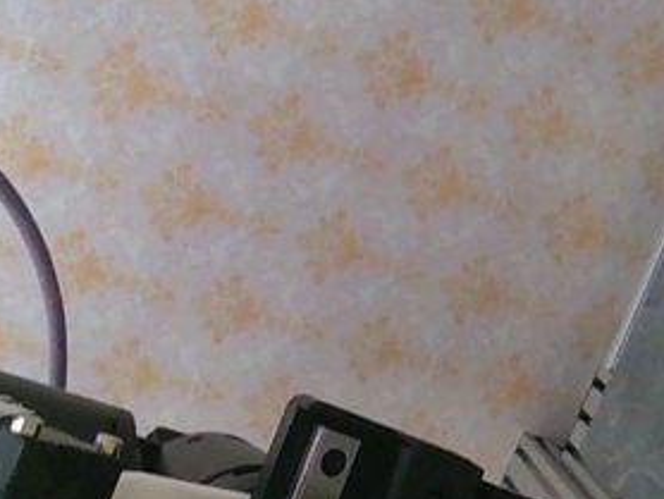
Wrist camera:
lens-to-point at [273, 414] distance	30 in
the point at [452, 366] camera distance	31 in
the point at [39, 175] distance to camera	27 in
